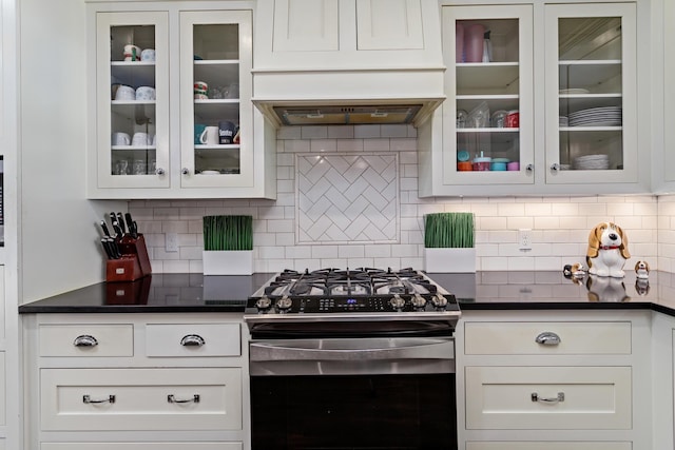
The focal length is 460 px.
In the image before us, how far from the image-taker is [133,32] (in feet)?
6.77

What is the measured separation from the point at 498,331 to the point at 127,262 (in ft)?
5.39

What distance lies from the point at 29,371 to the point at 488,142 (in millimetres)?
2035

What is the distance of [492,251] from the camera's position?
236 cm

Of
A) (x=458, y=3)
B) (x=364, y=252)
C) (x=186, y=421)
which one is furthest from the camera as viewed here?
(x=364, y=252)

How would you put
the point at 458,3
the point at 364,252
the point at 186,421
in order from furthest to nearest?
the point at 364,252
the point at 458,3
the point at 186,421

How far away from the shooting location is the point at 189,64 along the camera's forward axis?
2.03 meters

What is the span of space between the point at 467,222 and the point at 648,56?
41.7 inches

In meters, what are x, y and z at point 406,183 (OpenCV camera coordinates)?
(0.36, -0.21, 2.36)

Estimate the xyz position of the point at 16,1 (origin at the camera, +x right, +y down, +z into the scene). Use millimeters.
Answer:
(-1117, -778, 1591)

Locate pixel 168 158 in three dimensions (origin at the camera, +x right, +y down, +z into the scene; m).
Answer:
(-0.76, -0.30, 2.04)

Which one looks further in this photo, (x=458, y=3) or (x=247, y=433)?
(x=458, y=3)

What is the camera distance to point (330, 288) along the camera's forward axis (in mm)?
1738

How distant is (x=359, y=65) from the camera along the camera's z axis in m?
1.82

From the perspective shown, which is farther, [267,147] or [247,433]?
[267,147]

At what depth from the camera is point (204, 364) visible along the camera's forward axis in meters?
1.64

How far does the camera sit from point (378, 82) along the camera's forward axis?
1.82 metres

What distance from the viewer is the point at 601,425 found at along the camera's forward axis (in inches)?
63.7

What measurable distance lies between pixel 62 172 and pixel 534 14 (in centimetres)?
211

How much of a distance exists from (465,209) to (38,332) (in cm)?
193

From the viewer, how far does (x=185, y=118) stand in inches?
80.0

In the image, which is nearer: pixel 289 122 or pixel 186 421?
pixel 186 421

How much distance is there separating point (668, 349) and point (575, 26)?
4.59 ft
